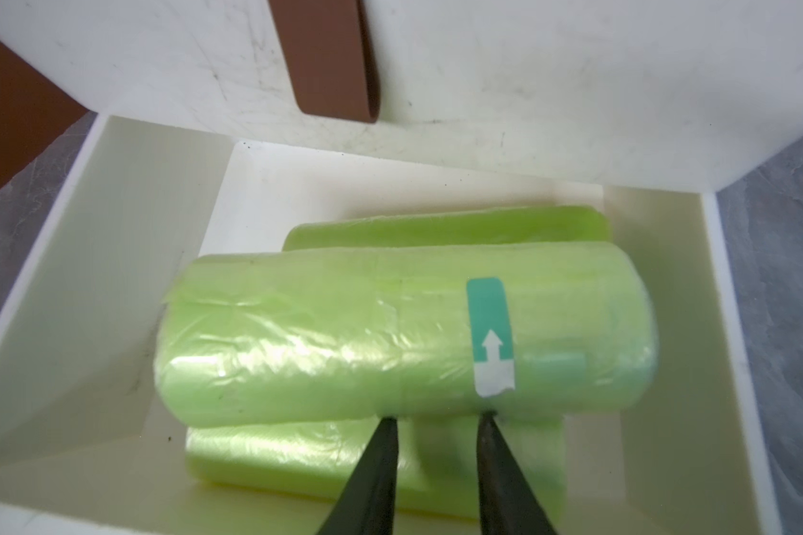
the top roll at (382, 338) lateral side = left
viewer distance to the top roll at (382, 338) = 3 in
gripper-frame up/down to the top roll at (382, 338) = up: 1 in
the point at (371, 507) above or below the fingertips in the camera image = below
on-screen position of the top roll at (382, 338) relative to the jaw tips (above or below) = above
